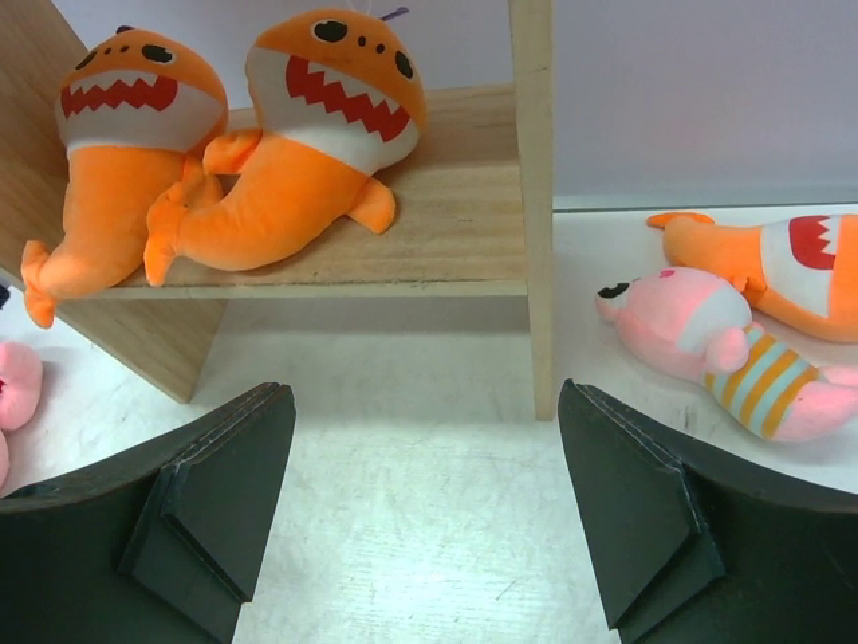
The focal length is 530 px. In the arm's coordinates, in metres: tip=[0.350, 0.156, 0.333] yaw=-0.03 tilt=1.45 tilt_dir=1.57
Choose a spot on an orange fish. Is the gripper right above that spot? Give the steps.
Orange fish: pixel (141, 106)
Going straight down, the gripper lands at: (513, 566)
Offset right in the picture ≈ -0.206 m
Offset up in the picture ≈ 0.253 m
Picture right, in the arm's axes = (cos(yaw), sin(yaw)) = (cos(-0.03), sin(-0.03)) = (1.000, -0.030)
Picture up, in the arm's axes = (-sin(yaw), cos(yaw)) = (0.030, 1.000)
Move = offset right * picture right + offset up * picture up = -0.206 * (1.000, -0.030) + 0.253 * (0.030, 1.000) = (-0.198, 0.259) m
New position = tip + move = (0.350, 0.156) + (-0.198, 0.259) = (0.152, 0.415) m
Length of the move = sqrt((-0.198)^2 + 0.259^2) = 0.326 m
Lined up (within 0.02 m)? 0.326 >= 0.02, so no
